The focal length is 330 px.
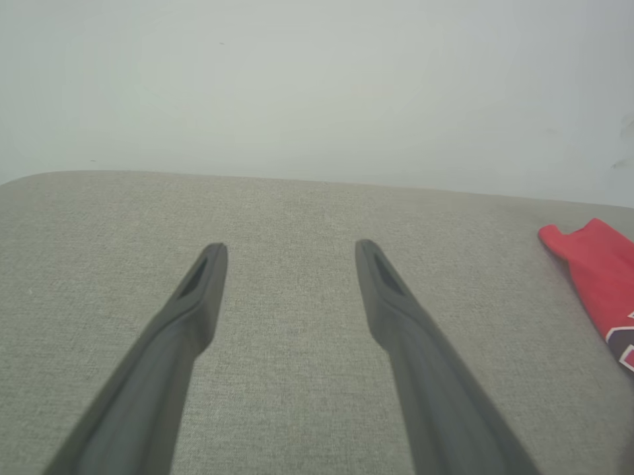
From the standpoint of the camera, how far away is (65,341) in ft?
0.74

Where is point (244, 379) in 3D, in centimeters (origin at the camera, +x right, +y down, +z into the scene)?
(-4.9, 9.6, 21.9)

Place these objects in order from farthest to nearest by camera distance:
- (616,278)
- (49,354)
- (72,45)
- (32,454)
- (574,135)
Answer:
(574,135) → (72,45) → (616,278) → (49,354) → (32,454)

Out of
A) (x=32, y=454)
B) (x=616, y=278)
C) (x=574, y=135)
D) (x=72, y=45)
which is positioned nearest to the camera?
(x=32, y=454)

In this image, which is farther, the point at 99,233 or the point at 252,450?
the point at 99,233

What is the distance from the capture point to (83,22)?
494mm

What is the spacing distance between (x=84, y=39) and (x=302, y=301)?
0.59 m

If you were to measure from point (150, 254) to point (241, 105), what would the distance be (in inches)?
15.26

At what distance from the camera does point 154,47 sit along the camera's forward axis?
0.52 meters

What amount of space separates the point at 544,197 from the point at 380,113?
44.6cm

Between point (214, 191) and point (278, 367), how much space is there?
0.28 meters

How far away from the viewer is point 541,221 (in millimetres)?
444

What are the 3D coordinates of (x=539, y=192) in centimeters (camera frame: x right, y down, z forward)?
(50.5, -10.2, 73.6)

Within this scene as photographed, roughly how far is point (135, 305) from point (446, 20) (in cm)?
62.1

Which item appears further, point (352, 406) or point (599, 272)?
point (599, 272)

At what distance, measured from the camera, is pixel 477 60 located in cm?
56.9

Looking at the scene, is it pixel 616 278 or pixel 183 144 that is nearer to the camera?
pixel 616 278

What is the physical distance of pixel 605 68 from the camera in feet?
1.93

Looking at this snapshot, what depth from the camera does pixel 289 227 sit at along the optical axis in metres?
0.36

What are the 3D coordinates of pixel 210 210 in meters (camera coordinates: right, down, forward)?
(-0.128, -0.032, 0.380)

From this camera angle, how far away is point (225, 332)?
0.24 meters

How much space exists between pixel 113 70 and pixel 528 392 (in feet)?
2.37

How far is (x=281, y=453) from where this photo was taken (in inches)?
7.46
